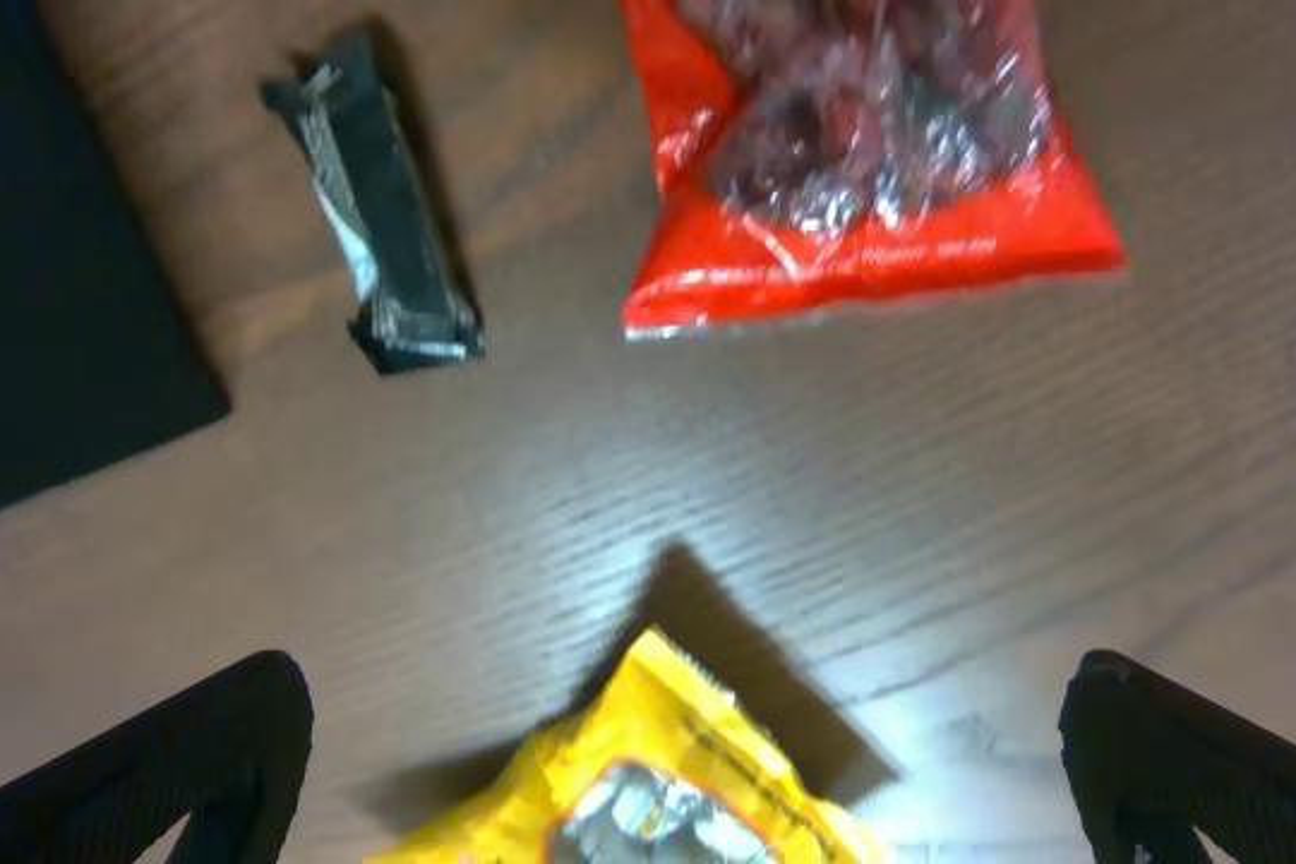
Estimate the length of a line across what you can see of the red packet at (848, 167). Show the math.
Real size ≈ 9.3 cm
Edges: (655, 169), (1082, 165)
Size in pixels = √((1082 - 655)² + (169 - 165)²) = 427 px
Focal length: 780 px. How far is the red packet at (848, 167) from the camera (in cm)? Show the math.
Depth = focal length × real size / size in pixels = 780 × 9.3 / 427 = 17.0 cm
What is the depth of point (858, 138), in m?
0.16
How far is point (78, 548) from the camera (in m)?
0.26
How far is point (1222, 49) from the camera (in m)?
0.18
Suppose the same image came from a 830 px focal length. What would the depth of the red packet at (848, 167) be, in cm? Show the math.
Depth = focal length × real size / size in pixels = 830 × 9.3 / 427 = 18.1 cm
